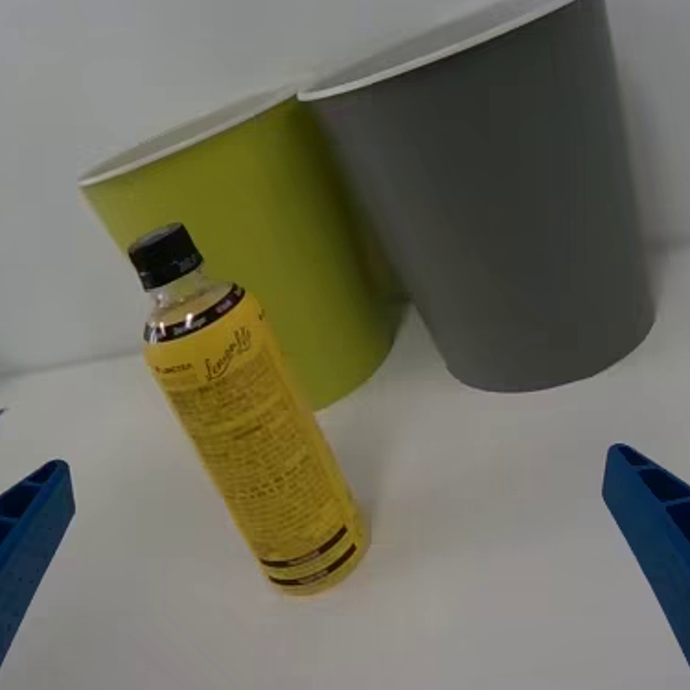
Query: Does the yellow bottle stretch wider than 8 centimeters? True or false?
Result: False
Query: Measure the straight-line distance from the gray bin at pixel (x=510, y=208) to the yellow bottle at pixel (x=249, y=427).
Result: Approx. 19.4 centimeters
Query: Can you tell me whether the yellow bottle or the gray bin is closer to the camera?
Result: The yellow bottle
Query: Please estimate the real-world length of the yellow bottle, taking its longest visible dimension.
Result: Approx. 20.9 centimeters
